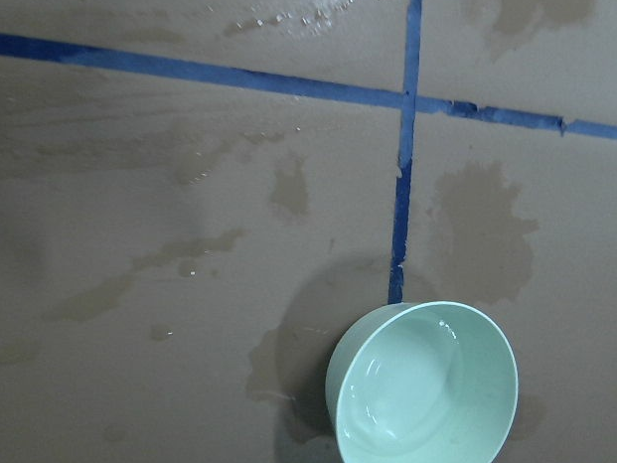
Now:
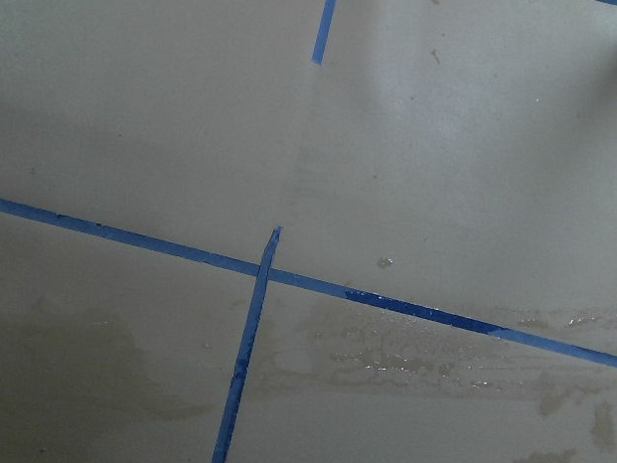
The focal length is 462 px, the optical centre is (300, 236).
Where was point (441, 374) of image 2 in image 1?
out of view
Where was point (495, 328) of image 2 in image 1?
[75, 49]
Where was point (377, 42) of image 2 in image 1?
out of view
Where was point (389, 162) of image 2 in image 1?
out of view
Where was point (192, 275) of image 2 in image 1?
out of view
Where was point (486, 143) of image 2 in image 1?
out of view
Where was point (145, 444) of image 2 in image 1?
out of view
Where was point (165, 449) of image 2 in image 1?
out of view
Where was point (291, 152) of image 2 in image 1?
out of view
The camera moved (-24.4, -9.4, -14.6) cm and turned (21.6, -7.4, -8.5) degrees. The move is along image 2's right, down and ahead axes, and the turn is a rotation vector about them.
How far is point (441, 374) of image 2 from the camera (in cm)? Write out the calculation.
Same point in image 1: out of view, so can't triangulate
Depth by eye: about 38.9 cm
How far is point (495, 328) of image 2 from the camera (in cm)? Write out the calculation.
Same point in image 1: (75, 49)
Lens distortion: small
Without the rotation = (75, 49) rotated by (-21.6, 7.4, 8.5) degrees = (174, 214)
Parallax in x = 174 - 495 = -321 px
Pixels from centre = 174 - 300 = -126 px
Depth = (focal length * move right - pixels from centre * move ahead) / parallax = (462 * (-24.4) - (-126) * (-14.6)) / (-321) = (-11272.8 - 1839.6) / (-321) = -13112.4 / (-321) = 40.8 cm
